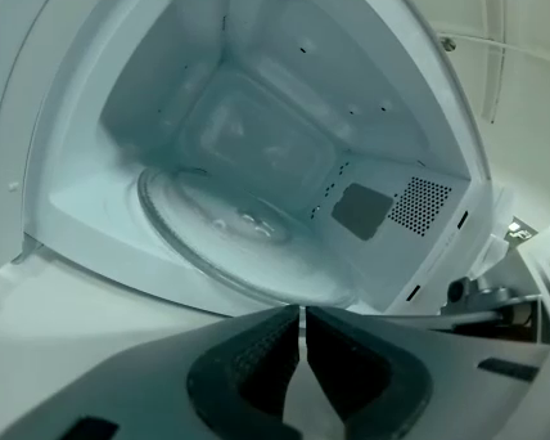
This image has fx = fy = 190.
[request] Along the viewing direction, how far away is the surface at x=346, y=170?
A) 12.8 inches
B) 26.6 inches
[reply] A)
[request] So how far away from us is the surface at x=327, y=103 in this picture?
A) 10.4 inches
B) 6.1 inches
[reply] A)
[request] Which has the larger distance to the camera, the surface at x=318, y=112 or the surface at x=297, y=152?
A) the surface at x=297, y=152
B) the surface at x=318, y=112
[reply] A)
[request] which one closer to camera, the surface at x=420, y=151 or the surface at x=219, y=147?
A) the surface at x=420, y=151
B) the surface at x=219, y=147
[reply] A)
